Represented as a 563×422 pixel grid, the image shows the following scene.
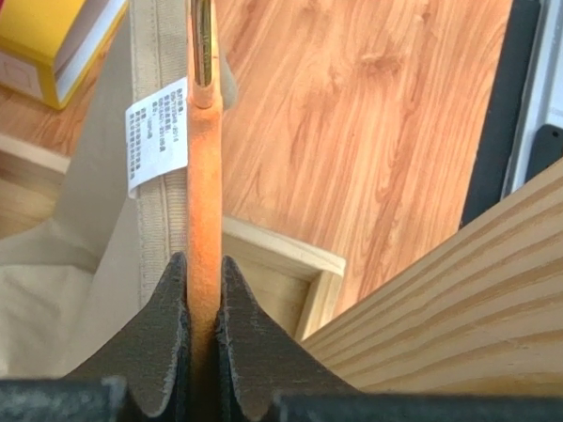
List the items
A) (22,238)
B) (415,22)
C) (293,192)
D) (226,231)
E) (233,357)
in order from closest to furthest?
(233,357) < (22,238) < (226,231) < (293,192) < (415,22)

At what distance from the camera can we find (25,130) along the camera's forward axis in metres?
0.535

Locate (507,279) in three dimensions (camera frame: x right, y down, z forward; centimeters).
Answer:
(4.2, 1.3, 12.1)

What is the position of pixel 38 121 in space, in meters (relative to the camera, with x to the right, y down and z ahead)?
(-0.226, -0.083, 0.540)

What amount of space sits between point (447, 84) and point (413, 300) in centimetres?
50.6

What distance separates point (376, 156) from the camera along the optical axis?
1.933ft

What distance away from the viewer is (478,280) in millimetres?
133

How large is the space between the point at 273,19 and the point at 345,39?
3.03 inches

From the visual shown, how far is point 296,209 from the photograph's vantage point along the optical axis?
1.820 feet

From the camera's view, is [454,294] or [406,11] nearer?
[454,294]

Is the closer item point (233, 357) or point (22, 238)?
point (233, 357)

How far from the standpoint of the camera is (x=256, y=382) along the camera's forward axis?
0.258 feet

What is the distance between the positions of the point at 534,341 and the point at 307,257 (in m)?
0.380

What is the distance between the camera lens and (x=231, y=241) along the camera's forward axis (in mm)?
488

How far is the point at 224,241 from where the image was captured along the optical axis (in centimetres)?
49.0

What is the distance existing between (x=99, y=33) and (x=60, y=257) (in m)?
0.255

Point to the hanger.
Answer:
[204,190]

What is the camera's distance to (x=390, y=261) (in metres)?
0.553
